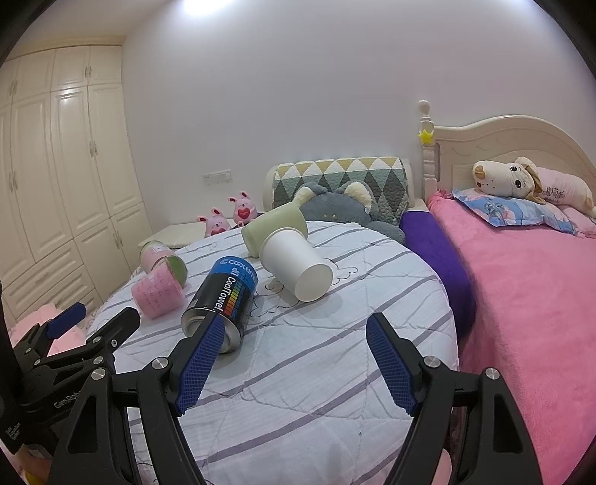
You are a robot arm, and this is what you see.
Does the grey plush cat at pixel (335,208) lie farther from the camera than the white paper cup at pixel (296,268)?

yep

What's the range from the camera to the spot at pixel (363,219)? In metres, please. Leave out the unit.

0.936

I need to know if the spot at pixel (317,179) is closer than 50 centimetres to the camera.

nope

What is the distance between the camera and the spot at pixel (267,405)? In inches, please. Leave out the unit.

6.1

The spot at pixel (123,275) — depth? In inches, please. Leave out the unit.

64.5

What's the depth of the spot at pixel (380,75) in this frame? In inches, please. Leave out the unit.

36.6

